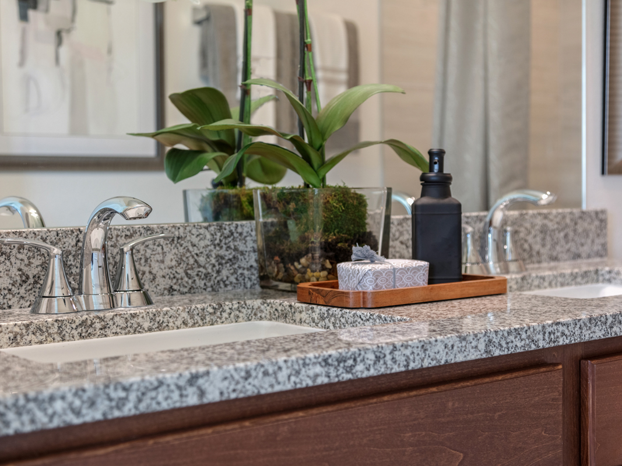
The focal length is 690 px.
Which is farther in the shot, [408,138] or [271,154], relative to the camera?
[408,138]

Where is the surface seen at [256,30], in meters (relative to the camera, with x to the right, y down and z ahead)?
(-0.10, -0.37, 1.25)

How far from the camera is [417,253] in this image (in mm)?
1053

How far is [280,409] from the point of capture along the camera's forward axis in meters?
0.61

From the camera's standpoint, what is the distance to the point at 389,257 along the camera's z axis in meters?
1.19

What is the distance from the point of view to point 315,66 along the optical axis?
1.32 metres

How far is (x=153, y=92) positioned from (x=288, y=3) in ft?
1.11

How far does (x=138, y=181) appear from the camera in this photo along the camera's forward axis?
1098 millimetres

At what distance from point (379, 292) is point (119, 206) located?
1.16 feet

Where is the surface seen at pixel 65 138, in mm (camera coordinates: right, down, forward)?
(-371, -143, 1039)

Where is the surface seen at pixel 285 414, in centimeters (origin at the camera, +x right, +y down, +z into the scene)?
(-2, 16, 60)

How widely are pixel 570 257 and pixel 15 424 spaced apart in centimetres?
141

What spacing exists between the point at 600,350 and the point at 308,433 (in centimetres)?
45

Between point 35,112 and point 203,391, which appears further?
point 35,112

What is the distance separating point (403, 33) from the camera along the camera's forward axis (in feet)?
4.73

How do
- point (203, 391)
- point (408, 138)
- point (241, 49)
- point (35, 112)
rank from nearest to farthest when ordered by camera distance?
point (203, 391)
point (35, 112)
point (241, 49)
point (408, 138)

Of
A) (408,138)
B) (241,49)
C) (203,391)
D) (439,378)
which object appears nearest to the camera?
(203,391)

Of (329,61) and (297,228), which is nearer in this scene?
(297,228)

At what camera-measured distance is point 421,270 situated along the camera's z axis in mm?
977

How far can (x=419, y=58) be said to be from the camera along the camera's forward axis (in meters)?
1.48

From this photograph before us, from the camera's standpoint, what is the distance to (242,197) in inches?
46.0

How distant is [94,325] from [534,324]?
54cm

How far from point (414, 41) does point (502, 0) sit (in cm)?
31
